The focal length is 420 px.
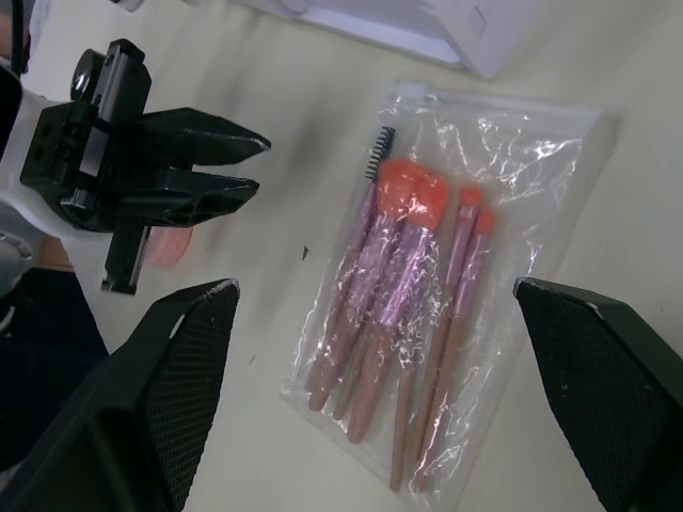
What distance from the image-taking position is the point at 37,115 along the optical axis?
177 millimetres

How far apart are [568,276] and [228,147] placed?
131 millimetres

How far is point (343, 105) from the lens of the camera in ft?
0.68

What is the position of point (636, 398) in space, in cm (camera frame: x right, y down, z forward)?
(4.5, 2.2, 6.3)

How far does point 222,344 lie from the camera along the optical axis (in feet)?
0.30

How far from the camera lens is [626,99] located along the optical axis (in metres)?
0.13

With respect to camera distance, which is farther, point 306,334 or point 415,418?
point 306,334

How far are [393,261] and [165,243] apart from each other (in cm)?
17.8

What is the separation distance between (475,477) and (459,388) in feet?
0.09

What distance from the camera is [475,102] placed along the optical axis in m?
0.16

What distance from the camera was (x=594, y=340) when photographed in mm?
72

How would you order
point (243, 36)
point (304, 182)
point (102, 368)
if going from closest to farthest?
point (102, 368) → point (304, 182) → point (243, 36)

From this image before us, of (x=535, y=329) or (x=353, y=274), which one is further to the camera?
(x=353, y=274)

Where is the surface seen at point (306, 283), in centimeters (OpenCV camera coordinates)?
(-1.8, 1.5, 20.2)

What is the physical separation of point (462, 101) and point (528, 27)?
0.111ft

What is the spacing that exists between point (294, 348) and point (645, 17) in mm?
181

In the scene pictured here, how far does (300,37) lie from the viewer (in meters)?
0.24

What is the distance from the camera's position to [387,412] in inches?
6.41

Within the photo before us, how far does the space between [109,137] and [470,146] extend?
15.2cm

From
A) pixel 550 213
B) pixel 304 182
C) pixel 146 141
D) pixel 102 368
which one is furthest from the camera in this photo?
pixel 304 182

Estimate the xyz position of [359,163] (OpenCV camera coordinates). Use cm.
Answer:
(0.7, -4.1, 19.4)

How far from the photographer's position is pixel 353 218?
0.19m

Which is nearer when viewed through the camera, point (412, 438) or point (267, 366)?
point (412, 438)
